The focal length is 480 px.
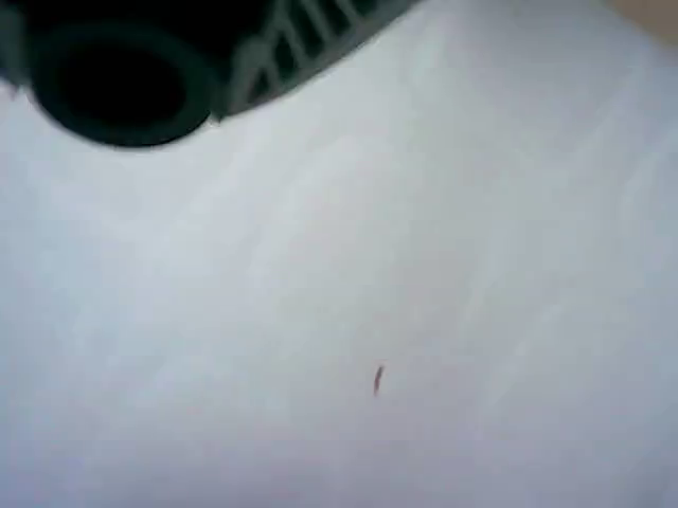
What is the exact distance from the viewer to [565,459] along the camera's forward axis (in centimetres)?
29.1

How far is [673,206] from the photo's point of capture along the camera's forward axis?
285mm

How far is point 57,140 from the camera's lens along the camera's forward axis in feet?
0.855

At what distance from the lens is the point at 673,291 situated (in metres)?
0.289

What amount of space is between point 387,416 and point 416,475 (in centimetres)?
4.0

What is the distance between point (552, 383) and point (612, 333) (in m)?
0.047

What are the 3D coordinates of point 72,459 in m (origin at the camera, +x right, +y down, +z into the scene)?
(-0.146, 0.120, 0.270)

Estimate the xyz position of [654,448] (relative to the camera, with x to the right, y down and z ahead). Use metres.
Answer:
(0.197, 0.124, 0.294)

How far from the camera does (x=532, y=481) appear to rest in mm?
290

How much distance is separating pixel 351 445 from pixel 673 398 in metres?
0.199

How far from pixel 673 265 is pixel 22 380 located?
38.0 cm

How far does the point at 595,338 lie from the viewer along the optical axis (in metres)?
0.288

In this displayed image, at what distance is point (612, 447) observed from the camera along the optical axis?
29.2 centimetres

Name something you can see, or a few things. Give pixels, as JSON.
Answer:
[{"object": "sleeve", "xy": [122, 89]}]

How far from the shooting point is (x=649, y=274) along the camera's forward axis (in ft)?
0.941
